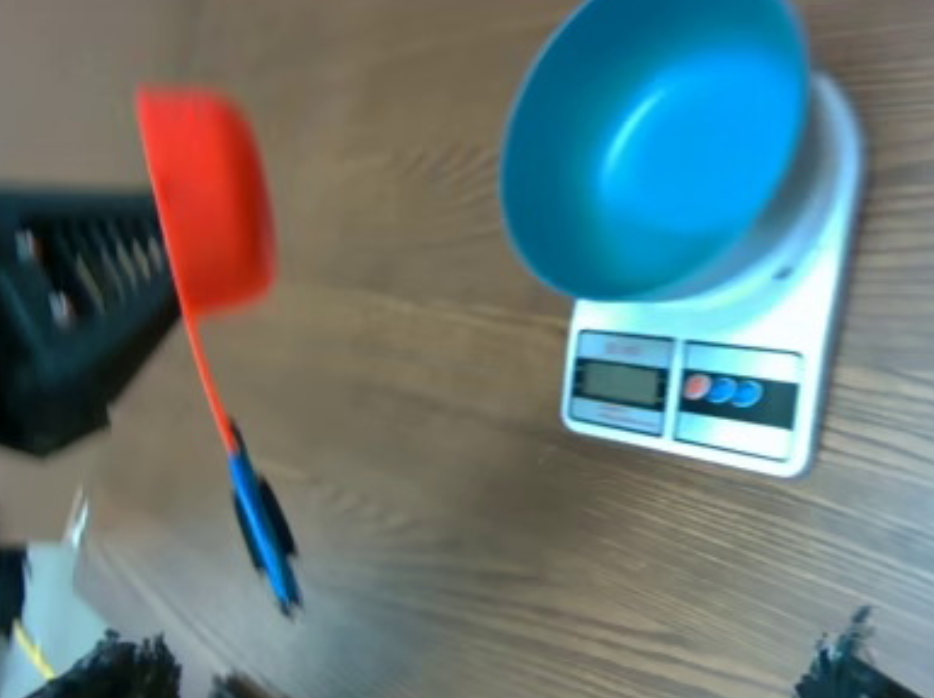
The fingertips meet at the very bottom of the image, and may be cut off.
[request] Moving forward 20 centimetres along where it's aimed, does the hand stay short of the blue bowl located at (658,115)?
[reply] Yes.
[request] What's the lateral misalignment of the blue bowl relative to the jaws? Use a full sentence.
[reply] The left-right offset of the blue bowl with respect to the end effector is 9.0 centimetres right.
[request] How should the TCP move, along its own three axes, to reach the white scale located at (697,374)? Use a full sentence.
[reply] Using the gripper's own axes, the move from the fingertips to the white scale located at (697,374) is 10.8 centimetres right, 9.4 centimetres down and 32.2 centimetres forward.
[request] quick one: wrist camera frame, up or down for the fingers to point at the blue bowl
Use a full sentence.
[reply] For pointing at the blue bowl, the required shift in the wrist image is up.
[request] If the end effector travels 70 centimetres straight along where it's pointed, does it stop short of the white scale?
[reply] No.
